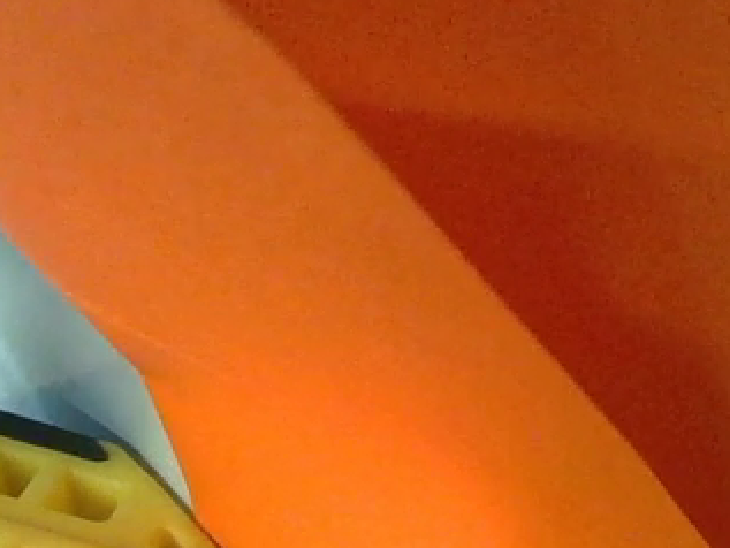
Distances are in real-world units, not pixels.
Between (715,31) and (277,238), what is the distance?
0.047 meters

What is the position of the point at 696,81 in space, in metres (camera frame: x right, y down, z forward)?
(0.023, -0.013, 0.060)

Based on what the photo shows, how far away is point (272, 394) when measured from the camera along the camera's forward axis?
109 mm

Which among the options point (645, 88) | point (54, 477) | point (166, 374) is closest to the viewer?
point (645, 88)

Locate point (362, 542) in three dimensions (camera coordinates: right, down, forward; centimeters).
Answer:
(0.0, 3.3, 11.0)

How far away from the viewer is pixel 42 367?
19.4 centimetres

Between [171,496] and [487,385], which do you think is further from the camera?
[171,496]

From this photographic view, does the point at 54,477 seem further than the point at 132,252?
Yes

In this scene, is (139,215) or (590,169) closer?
(590,169)

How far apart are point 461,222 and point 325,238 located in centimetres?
1.6

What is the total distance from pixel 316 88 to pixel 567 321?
2.9 centimetres

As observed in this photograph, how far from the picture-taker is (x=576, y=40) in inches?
2.53

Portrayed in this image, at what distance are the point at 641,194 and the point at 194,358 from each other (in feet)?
0.221

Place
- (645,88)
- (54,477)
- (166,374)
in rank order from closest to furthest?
(645,88)
(166,374)
(54,477)

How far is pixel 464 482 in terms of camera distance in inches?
3.50

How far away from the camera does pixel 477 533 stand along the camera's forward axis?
0.091 metres

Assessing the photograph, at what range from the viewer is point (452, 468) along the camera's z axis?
89 mm

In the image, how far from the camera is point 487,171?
0.071 m

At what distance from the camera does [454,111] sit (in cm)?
7.2

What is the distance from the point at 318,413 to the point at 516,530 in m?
0.029

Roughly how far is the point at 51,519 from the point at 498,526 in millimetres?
81

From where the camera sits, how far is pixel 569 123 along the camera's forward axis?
0.217ft

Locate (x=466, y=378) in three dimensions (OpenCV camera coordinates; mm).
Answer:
(9, 9, 81)
